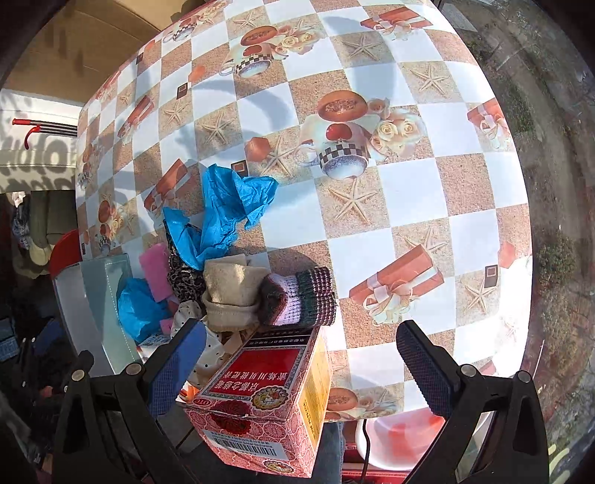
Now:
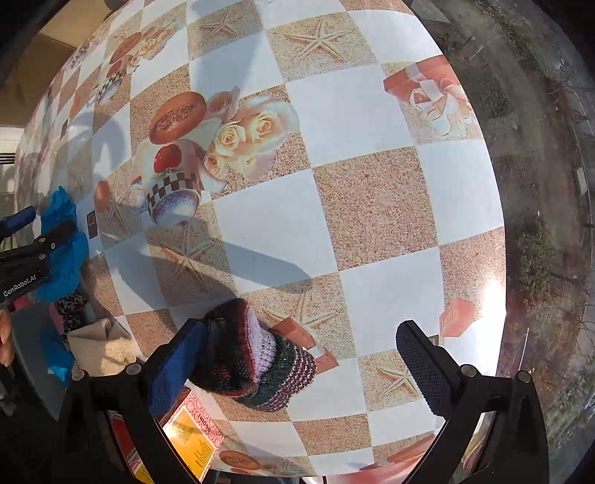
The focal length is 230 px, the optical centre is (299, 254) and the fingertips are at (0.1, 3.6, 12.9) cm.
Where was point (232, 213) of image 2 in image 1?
[390, 175]
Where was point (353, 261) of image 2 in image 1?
[455, 211]
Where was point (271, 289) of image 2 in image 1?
[411, 224]
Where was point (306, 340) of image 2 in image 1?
[428, 262]
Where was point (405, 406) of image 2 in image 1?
[478, 323]
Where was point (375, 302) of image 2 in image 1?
[465, 238]
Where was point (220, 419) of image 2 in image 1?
[338, 349]
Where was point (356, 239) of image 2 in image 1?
[457, 199]
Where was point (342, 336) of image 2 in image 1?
[448, 259]
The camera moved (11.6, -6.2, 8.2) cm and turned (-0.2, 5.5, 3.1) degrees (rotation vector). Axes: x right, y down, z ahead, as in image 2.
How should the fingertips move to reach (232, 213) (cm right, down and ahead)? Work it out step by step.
Match in image 1: (390, 175)
Lens distortion: too large to triangulate
Depth ≈ 14.8 cm
Right of the camera ≈ -4.5 cm
Down from the camera ≈ -2.7 cm
From the fingertips = (right, down, depth) - fingertips = (-4.5, -2.7, 14.8) - (0.1, 3.6, 12.9) = (-4.6, -6.3, 1.9) cm
Between the fingers? no
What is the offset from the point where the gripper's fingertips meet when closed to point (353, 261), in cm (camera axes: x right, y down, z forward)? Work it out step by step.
Match in image 1: (455, 211)
Lens distortion: too large to triangulate
Depth ≈ 14.5 cm
Right of the camera = (x - centre x) * depth / focal length = (353 - 299) * 14.5 / 230 = 3.4 cm
Down from the camera = (y - centre y) * depth / focal length = (261 - 254) * 14.5 / 230 = 0.4 cm
From the fingertips = (right, down, depth) - fingertips = (3.4, 0.4, 14.5) - (0.1, 3.6, 12.9) = (3.3, -3.2, 1.6) cm
Between the fingers? no
